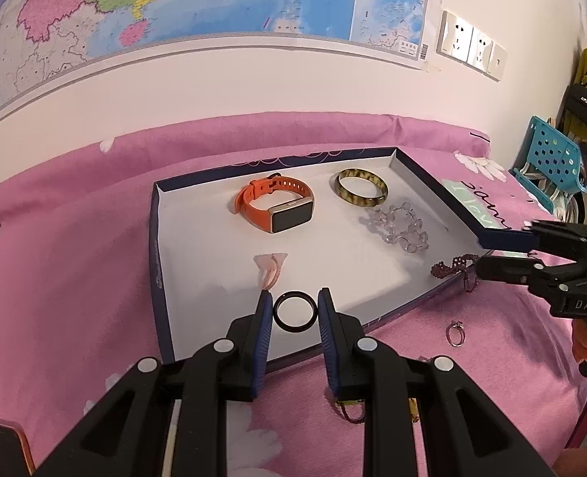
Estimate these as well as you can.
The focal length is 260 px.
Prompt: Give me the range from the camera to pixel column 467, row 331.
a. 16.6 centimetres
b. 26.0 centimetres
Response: a

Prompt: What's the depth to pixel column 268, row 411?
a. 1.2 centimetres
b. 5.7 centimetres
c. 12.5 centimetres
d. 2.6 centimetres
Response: c

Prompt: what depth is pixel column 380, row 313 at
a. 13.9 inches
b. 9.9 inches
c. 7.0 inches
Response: c

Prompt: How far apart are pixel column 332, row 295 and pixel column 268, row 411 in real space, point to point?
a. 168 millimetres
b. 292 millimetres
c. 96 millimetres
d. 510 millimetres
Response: c

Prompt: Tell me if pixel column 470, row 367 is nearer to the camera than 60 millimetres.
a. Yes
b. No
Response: b

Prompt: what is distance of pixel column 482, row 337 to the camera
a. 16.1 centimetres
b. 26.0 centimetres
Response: a

